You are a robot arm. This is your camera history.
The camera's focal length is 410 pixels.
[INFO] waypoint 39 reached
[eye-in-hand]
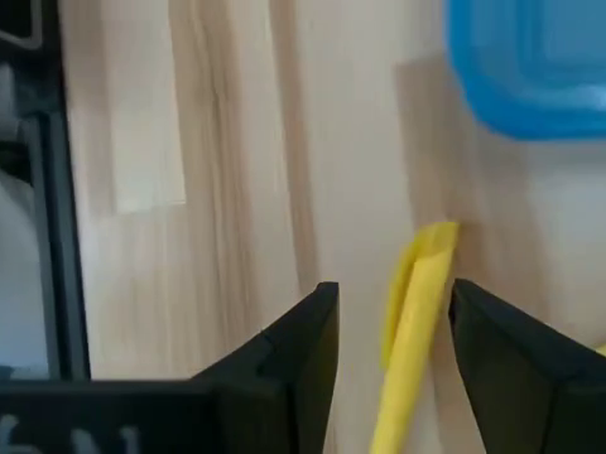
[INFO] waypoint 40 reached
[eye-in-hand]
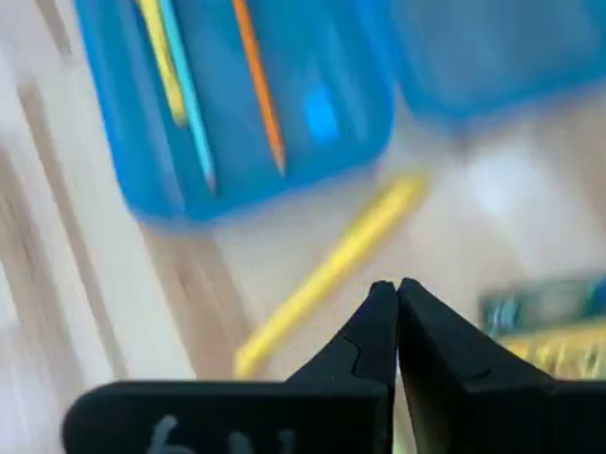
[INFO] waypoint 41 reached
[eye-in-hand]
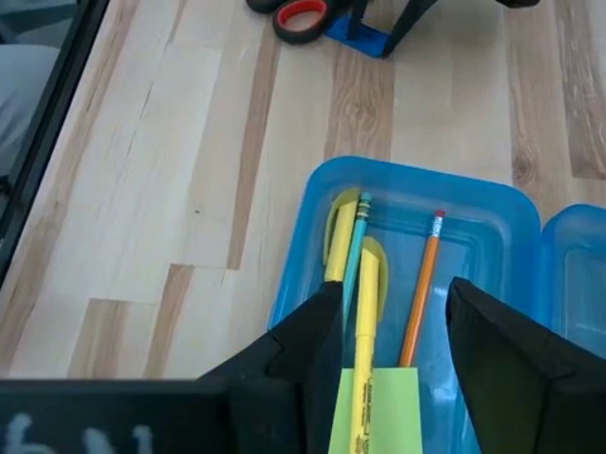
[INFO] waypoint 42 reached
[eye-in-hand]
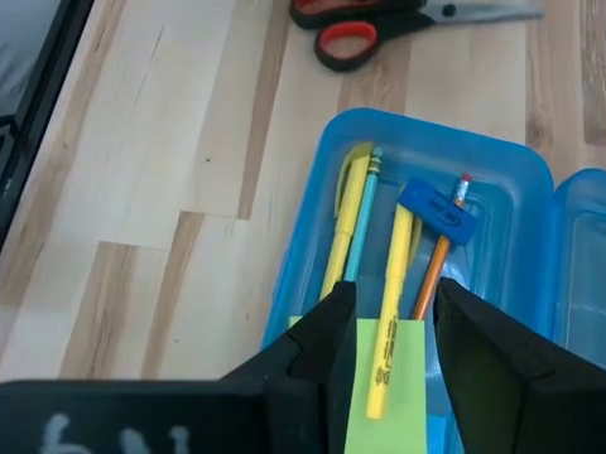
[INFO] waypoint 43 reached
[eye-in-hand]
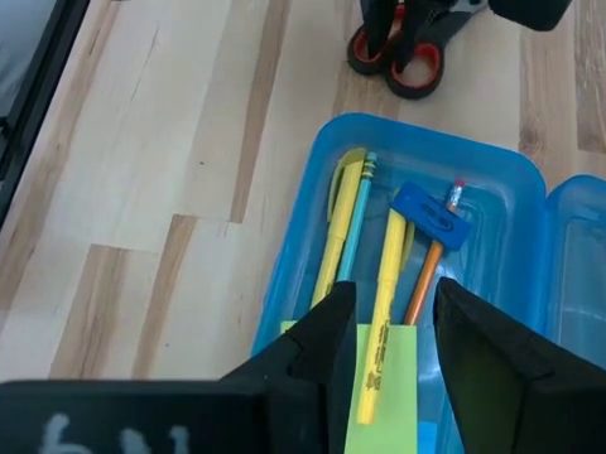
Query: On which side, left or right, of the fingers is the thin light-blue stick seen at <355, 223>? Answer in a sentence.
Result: To grasp the thin light-blue stick seen at <355, 223>, the jaws have to slide left.
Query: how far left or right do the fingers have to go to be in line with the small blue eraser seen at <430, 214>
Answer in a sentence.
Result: The left-right offset of the small blue eraser seen at <430, 214> with respect to the end effector is 35 mm right.
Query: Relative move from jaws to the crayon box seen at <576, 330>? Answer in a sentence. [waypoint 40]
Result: The TCP reaches the crayon box seen at <576, 330> after a tool-frame translation of 79 mm right, 41 mm down and 45 mm forward.
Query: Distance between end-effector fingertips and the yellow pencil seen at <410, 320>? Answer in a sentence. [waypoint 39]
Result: Measured from the fingertips, the yellow pencil seen at <410, 320> is 18 mm away.
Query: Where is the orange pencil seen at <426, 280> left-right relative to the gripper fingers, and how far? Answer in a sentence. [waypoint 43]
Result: Seen from the wrist camera, the orange pencil seen at <426, 280> is offset from the fingertips by 32 mm right.
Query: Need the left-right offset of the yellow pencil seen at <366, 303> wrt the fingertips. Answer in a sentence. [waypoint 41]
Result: Seen from the wrist camera, the yellow pencil seen at <366, 303> is offset from the fingertips by 4 mm left.
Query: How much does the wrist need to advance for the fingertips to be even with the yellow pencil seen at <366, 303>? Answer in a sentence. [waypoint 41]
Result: Measured along the approach axis, the fingertips are short of the yellow pencil seen at <366, 303> by 114 mm.
